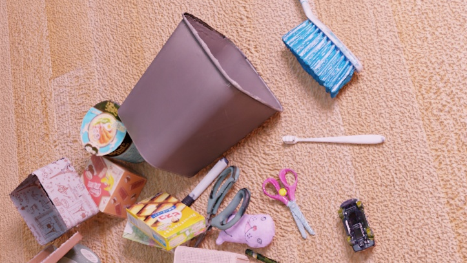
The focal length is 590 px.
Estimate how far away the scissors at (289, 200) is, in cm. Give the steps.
Opposite edges: (283, 168), (305, 238)
Physical size parallel to the image plane: about 12.7 cm
Size in pixels = sqrt((305 - 283)^2 + (238 - 168)^2) = 73 px
Depth = focal length * physical size / size in pixels = 590 * 12.7 / 73 = 102.6 cm
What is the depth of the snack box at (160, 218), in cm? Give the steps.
Opposite edges: (124, 228), (206, 228)
Physical size parallel to the image plane: about 15.0 cm
Size in pixels = 206 - 124 = 82 px
Depth = focal length * physical size / size in pixels = 590 * 15.0 / 82 = 107.9 cm
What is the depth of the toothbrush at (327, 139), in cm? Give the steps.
Opposite edges: (282, 139), (384, 139)
Physical size parallel to the image plane: about 17.6 cm
Size in pixels = 384 - 282 = 102 px
Depth = focal length * physical size / size in pixels = 590 * 17.6 / 102 = 101.8 cm
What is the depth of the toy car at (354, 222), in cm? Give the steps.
Opposite edges: (347, 200), (365, 249)
Physical size parallel to the image plane: about 8.5 cm
Size in pixels = sqrt((365 - 347)^2 + (249 - 200)^2) = 52 px
Depth = focal length * physical size / size in pixels = 590 * 8.5 / 52 = 96.4 cm
